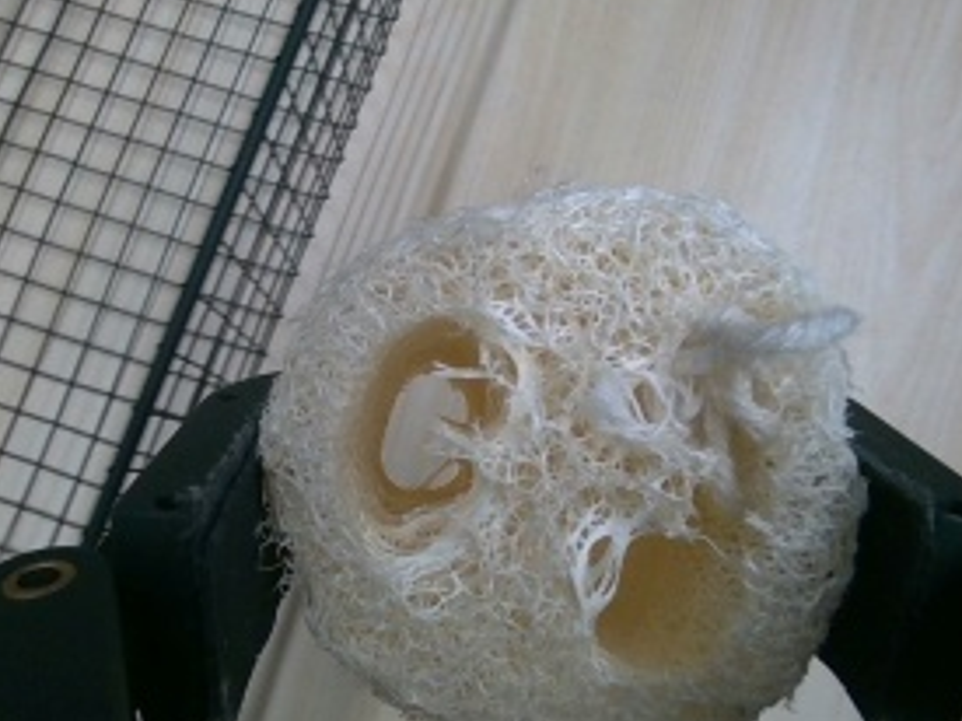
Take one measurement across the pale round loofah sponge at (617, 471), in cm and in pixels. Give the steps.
Physical span ~ 6.0 cm
Endpoints: (270, 493), (856, 457)
Apparent span = sqrt((856 - 270)**2 + (493 - 457)**2) = 587 px
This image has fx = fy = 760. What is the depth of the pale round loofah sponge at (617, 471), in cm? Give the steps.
Depth = focal length * physical span / apparent span = 760 * 6.0 / 587 = 7.8 cm
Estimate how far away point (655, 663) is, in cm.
7.6
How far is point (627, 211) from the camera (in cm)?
7.4
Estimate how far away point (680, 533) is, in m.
0.074
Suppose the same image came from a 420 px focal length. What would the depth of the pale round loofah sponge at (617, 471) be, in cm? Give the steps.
Depth = focal length * physical span / apparent span = 420 * 6.0 / 587 = 4.3 cm
